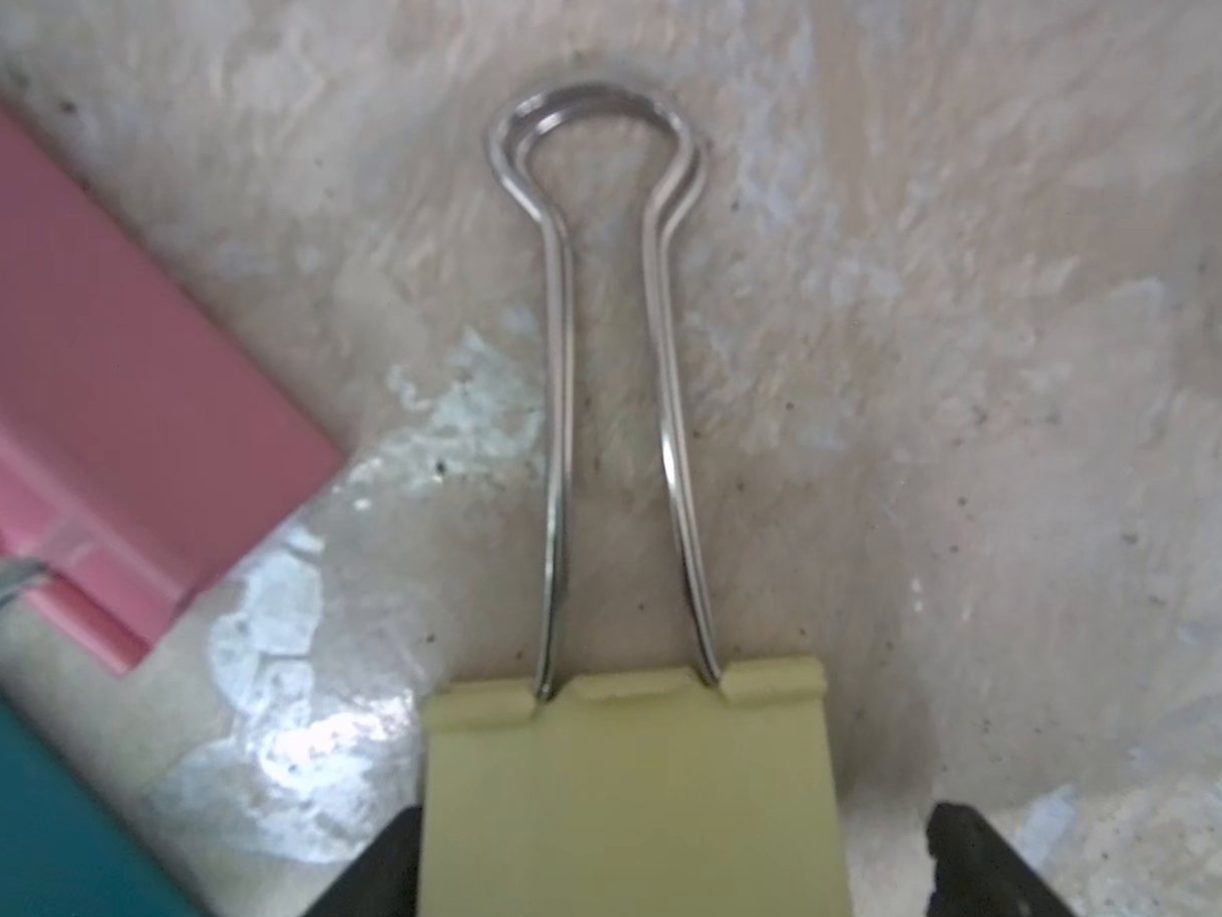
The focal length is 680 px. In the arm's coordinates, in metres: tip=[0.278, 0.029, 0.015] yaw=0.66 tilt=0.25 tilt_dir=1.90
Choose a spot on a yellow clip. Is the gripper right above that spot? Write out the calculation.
Yellow clip: at (632, 871)
Going straight down, the gripper lands at: (694, 852)
Gap right in the image ≈ -0.008 m
Gap up in the image ≈ 0.009 m (measured in the arm's xy plane; from this camera angle, the point appears below the landing spot)
Image right, in the arm's axes = (cos(yaw), sin(yaw)) = (cos(0.66), sin(0.66)) = (0.790, 0.613)
Image up, in the arm's axes = (-sin(yaw), cos(yaw)) = (-0.613, 0.790)
Move = gap right × image right + gap up × image up = -0.008 × (0.790, 0.613) + 0.009 × (-0.613, 0.790) = (-0.012, 0.002) m
Goal = tip + move = (0.278, 0.029) + (-0.012, 0.002) = (0.266, 0.031) m
Length of the move = √((-0.012)² + 0.002²) = 0.012 m
Lined up (within 0.02 m)? 0.012 < 0.02, so yes
